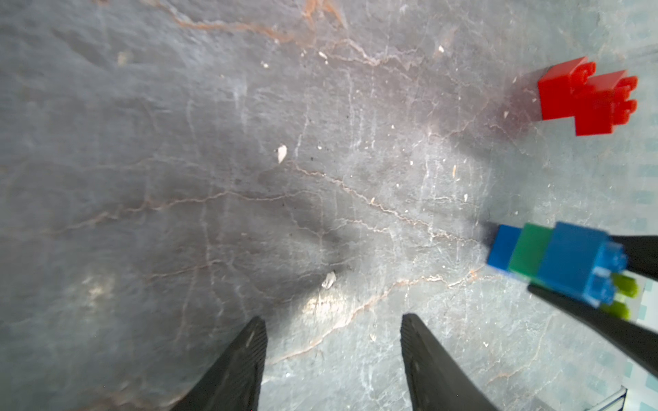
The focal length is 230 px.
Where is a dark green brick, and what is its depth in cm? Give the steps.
Pixel: (533, 241)
Edges: (520, 274), (539, 225)
Apparent span = √((539 - 520)² + (274 - 225)²) = 53 px
True span ≈ 3.3 cm
Distance from the camera = focal length · true span / apparent span = 230 · 3.3 / 53 = 14.3 cm
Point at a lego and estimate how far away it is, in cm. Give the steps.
Pixel: (563, 82)
Edges: (565, 62), (572, 116)
Apparent span = √((572 - 565)² + (116 - 62)²) = 54 px
True span ≈ 4.0 cm
Distance from the camera = focal length · true span / apparent span = 230 · 4.0 / 54 = 17.0 cm
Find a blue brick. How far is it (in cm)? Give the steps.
Pixel: (508, 233)
Edges: (496, 267), (511, 226)
Apparent span = √((511 - 496)² + (267 - 226)²) = 44 px
True span ≈ 3.1 cm
Distance from the camera = focal length · true span / apparent span = 230 · 3.1 / 44 = 16.2 cm
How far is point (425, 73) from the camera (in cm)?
12.5
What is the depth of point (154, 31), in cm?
7.1
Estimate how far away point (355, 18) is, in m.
0.10
